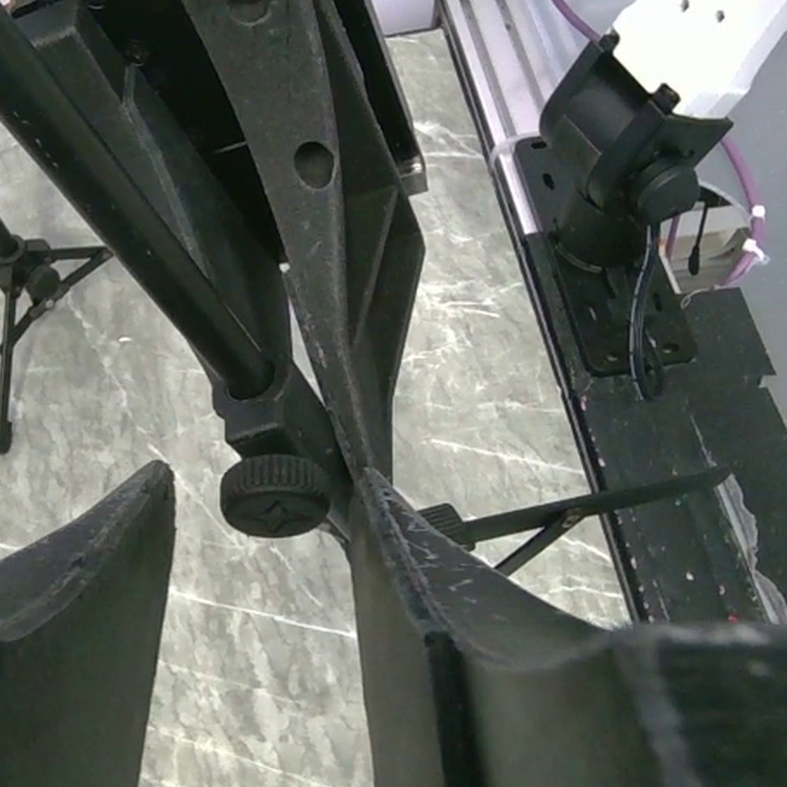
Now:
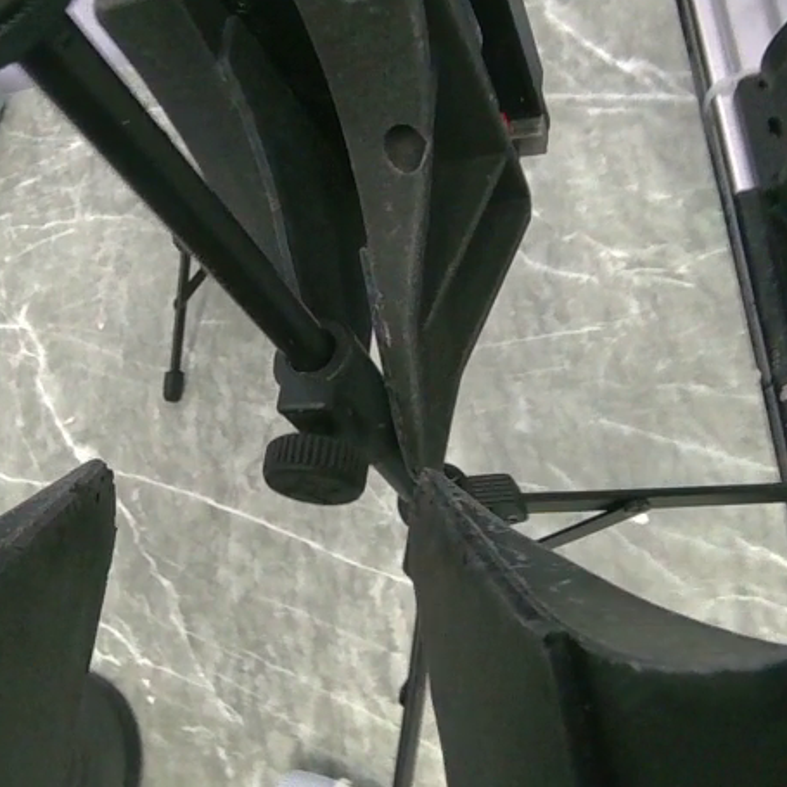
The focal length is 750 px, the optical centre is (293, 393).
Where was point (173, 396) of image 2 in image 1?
[1, 449]
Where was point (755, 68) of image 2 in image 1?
[529, 131]
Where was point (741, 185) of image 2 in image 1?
[527, 229]
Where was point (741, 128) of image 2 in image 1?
[521, 182]
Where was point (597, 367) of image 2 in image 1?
[424, 392]
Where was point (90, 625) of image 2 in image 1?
on the gripper
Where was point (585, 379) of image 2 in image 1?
[415, 403]
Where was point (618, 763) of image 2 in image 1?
on the gripper
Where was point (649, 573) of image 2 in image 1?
hidden
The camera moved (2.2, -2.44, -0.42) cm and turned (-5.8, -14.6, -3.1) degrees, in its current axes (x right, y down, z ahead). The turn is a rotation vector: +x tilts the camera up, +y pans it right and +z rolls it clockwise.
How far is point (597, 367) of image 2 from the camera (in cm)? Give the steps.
Match in image 1: (424, 392)
Lens distortion: small
Corrected for the turn = (424, 392) rotated by (5.8, 14.6, 3.1) degrees = (638, 325)
Parallax in y = 325 - 367 = -42 px
Pixels from centre = 325 - 393 = -68 px
Depth = (focal length × move down - pixels from centre × move ahead) / parallax = (750 × (-2.44) - (-68) × (-0.42)) / (-42) = (-1830 - 28.56) / (-42) = -1858.56 / (-42) = 44.3 cm
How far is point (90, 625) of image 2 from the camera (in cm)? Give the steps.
Match in image 1: it moves with the camera, so can't triangulate
Depth ≈ 13.3 cm
